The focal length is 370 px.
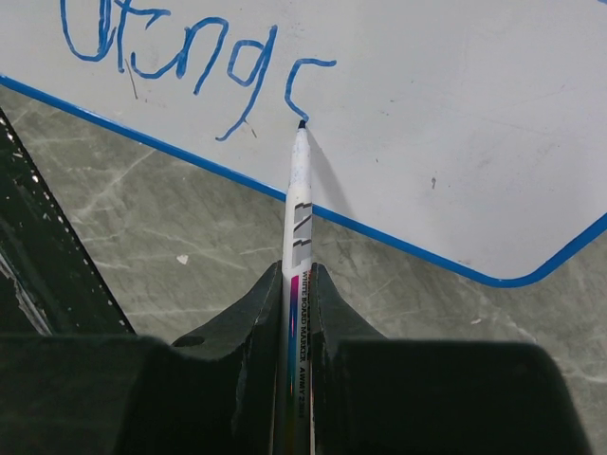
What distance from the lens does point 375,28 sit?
0.133 m

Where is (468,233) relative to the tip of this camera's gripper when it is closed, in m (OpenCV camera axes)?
(0.078, -0.015, 0.023)

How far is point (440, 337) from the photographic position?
1.090 ft

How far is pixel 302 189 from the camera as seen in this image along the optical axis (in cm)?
13.8

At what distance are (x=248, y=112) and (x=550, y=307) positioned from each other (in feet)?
1.040

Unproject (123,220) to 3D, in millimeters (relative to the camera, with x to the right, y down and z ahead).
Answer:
(-159, -4, 315)

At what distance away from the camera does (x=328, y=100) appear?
0.150 m

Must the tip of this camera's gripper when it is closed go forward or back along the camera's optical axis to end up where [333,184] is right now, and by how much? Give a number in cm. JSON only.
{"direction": "forward", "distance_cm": 2.2}

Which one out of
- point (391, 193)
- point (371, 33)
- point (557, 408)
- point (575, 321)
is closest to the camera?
point (557, 408)

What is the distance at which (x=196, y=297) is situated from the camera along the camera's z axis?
0.326m

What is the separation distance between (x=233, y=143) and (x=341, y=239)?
0.552 feet

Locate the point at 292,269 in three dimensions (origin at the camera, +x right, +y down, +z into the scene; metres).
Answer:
(-0.006, 0.015, 0.124)

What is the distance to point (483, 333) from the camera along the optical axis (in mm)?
331

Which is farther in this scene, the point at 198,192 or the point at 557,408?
the point at 198,192

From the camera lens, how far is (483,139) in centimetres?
14.7

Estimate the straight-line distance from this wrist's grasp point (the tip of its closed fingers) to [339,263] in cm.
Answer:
17.5

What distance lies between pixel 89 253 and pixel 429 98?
305 millimetres

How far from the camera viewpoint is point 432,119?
147 millimetres

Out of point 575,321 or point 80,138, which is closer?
point 80,138

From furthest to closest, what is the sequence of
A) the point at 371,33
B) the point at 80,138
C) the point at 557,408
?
the point at 80,138
the point at 371,33
the point at 557,408

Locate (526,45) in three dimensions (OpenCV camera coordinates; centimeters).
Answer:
(7.3, -6.1, 12.4)

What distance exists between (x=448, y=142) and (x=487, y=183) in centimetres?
2.5

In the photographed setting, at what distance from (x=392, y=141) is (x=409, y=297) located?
20.4 cm

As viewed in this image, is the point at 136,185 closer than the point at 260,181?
No

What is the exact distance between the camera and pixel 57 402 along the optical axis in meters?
0.031

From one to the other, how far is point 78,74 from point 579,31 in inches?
7.76

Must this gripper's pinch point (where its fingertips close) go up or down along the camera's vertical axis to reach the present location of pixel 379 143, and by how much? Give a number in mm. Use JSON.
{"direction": "up", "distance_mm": 53}
